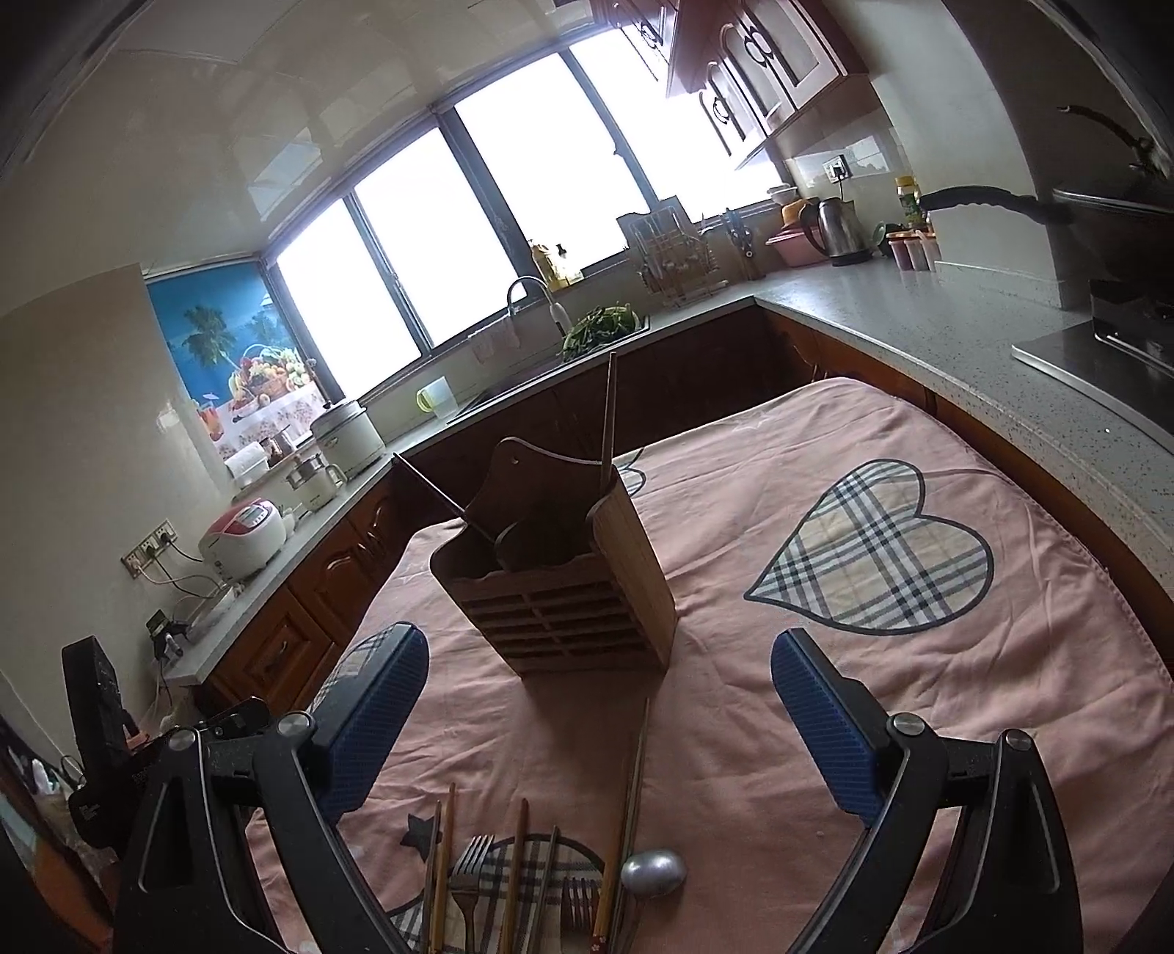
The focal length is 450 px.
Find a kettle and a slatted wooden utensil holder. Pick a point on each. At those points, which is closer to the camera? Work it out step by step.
Kettle: pixel (841, 233), depth ≈ 106.7 cm
Slatted wooden utensil holder: pixel (569, 588), depth ≈ 29.9 cm
Compare the depths: 29.9 < 106.7
Closer: slatted wooden utensil holder
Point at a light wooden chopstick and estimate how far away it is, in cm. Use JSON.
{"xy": [523, 809], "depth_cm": 25.2}
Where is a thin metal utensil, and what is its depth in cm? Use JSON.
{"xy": [467, 875], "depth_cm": 21.7}
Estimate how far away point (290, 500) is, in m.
1.514
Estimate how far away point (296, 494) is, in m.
1.516
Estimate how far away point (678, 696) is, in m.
0.293
